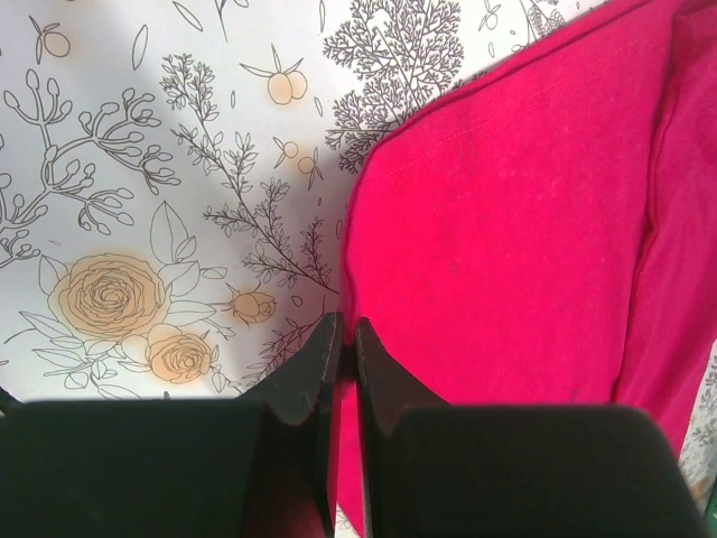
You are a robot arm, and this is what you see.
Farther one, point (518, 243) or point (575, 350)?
point (575, 350)

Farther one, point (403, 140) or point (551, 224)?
point (551, 224)

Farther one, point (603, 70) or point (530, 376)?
point (530, 376)

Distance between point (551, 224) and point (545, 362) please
103 mm

